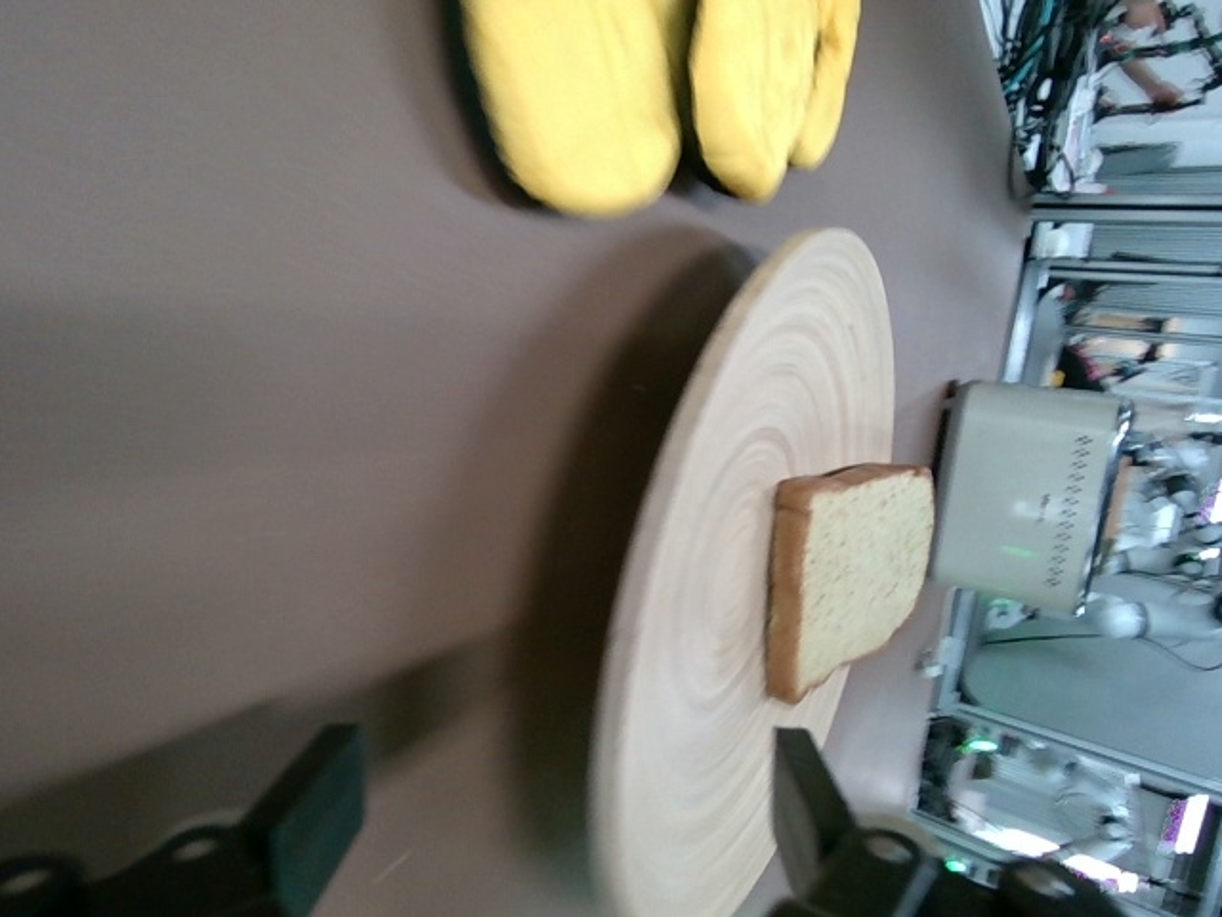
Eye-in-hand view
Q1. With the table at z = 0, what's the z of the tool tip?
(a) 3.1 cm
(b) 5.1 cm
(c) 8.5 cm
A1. (b) 5.1 cm

